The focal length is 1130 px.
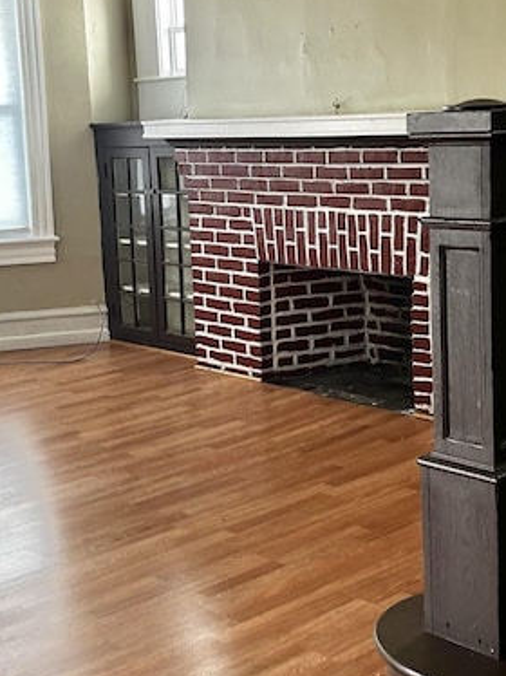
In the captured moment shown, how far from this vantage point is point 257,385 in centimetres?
544

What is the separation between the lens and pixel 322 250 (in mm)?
5086

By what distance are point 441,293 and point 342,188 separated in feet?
8.84

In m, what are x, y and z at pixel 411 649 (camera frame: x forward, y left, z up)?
(2.42, -0.33, -0.65)

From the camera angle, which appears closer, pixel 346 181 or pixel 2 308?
pixel 346 181

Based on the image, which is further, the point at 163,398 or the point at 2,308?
the point at 2,308

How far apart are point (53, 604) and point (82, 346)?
11.8ft

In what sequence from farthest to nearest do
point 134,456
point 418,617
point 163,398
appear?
point 163,398 → point 134,456 → point 418,617

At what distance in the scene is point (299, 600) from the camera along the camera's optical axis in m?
3.05

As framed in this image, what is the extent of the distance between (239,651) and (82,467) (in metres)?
1.64

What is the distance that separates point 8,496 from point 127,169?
288 cm

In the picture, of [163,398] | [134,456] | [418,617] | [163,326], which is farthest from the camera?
[163,326]

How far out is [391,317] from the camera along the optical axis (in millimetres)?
5683

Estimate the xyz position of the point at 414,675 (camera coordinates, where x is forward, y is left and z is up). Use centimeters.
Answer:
(233, -33, -68)

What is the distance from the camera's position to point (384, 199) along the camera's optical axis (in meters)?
4.77

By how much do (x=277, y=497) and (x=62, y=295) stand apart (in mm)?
3125

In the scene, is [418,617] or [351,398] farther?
[351,398]

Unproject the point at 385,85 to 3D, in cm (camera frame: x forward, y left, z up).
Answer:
(480, -57, 108)

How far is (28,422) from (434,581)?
2.90 meters

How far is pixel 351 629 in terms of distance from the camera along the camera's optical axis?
9.45 feet

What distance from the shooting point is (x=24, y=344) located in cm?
658

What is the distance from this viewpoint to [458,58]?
4482mm

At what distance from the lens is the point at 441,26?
178 inches
